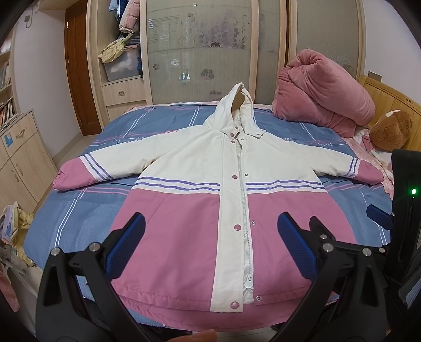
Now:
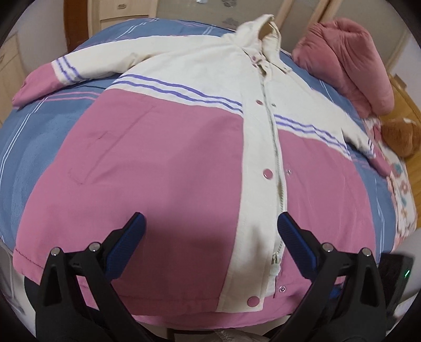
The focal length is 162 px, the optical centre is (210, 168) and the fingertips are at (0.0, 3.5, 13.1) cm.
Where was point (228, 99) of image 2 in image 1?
[210, 183]
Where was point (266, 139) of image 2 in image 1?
[237, 205]
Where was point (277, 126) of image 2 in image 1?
[247, 192]
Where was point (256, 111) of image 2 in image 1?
[230, 186]
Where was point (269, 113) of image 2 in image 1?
[242, 183]
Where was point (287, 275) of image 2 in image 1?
[259, 288]
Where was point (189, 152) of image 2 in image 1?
[186, 223]
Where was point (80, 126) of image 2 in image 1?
[121, 214]
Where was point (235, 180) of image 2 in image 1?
[214, 235]
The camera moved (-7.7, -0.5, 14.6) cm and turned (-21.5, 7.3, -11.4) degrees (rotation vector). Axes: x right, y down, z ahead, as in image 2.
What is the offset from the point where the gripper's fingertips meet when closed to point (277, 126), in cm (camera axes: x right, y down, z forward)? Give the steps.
Same point in image 1: (247, 192)
Lens distortion: too large to triangulate
Depth by eye ≈ 26.4 cm
Right of the camera ≈ 12.0 cm
Down from the camera ≈ -7.3 cm
From the fingertips = (right, down, depth) − fingertips = (12.0, -7.3, 26.4) − (0.0, 3.5, 13.1) = (12.0, -10.8, 13.3) cm
Between the fingers? no
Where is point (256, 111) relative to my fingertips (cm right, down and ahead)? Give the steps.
Same point in image 1: (230, 186)
Lens distortion: too large to triangulate
Depth by eye ≈ 26.8 cm
Right of the camera ≈ 8.2 cm
Down from the camera ≈ -10.0 cm
From the fingertips = (right, down, depth) − fingertips = (8.2, -10.0, 26.8) − (0.0, 3.5, 13.1) = (8.2, -13.5, 13.7) cm
Between the fingers? no
